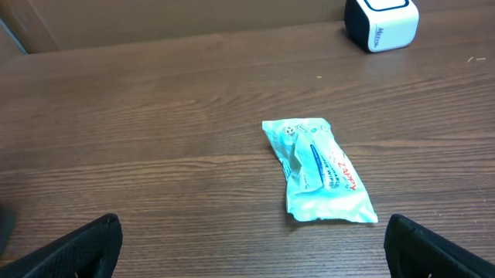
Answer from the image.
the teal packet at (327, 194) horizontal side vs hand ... right
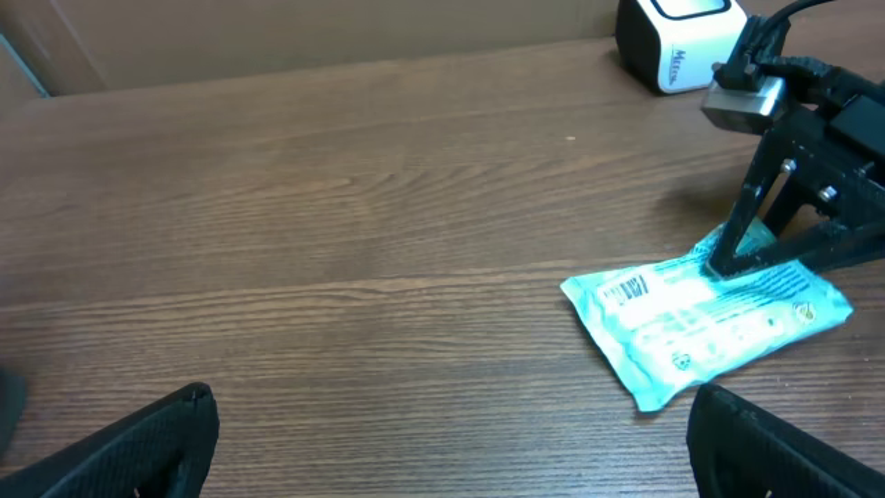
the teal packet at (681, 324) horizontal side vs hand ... right
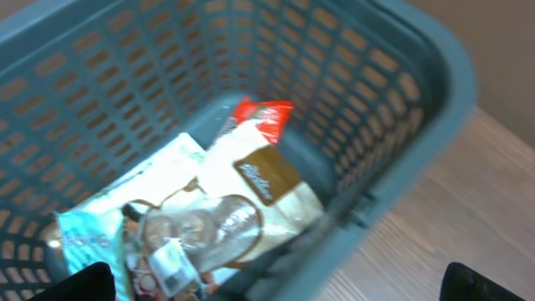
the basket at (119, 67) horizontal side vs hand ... left
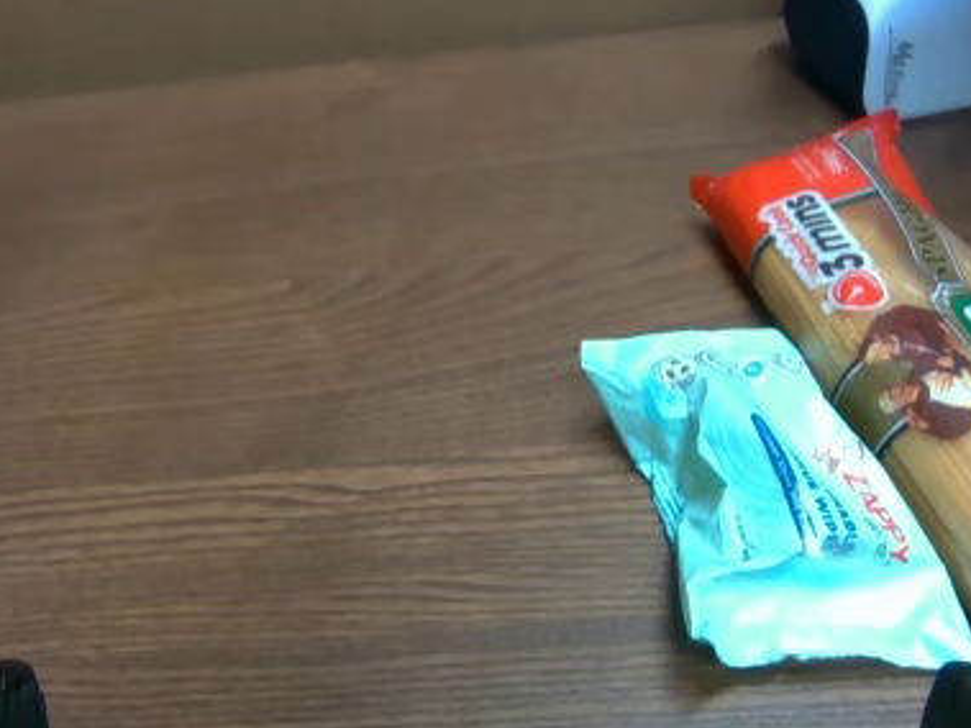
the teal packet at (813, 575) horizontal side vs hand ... right
